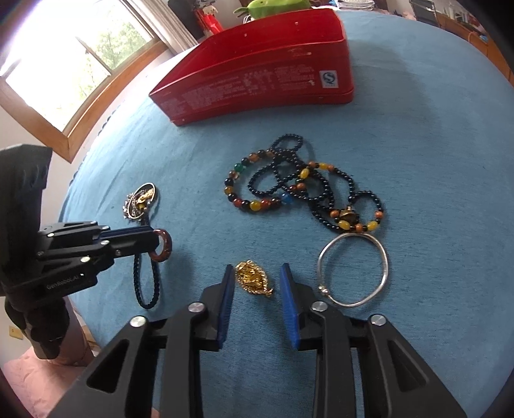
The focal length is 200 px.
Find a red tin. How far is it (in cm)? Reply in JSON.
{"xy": [257, 80], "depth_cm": 15.9}
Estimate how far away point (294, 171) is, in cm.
15.0
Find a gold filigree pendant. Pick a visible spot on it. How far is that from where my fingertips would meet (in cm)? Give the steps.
Where the fingertips would meet: pixel (258, 274), depth ~ 12.9 cm
Gold filigree pendant: pixel (252, 278), depth ~ 12.9 cm
Ahead = object depth - fingertip depth = 12.9 - 12.9 = 0.0 cm
Right of the fingertips ~ -0.4 cm
Down from the fingertips ~ 0.3 cm
Straight-line distance = sqrt(ahead**2 + right**2 + down**2) = sqrt(0.0**2 + (-0.4)**2 + 0.3**2) = 0.5 cm
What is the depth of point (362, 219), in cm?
11.9
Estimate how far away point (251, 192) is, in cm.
15.9
